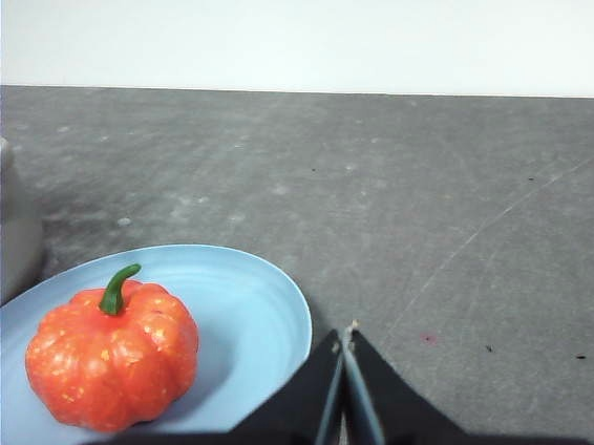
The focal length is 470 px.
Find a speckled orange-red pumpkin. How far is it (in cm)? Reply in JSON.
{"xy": [106, 372], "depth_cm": 21.8}
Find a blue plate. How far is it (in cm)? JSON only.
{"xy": [248, 309], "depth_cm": 32.0}
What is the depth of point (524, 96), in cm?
70.3
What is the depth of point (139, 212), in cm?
44.4
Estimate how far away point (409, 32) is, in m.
0.685
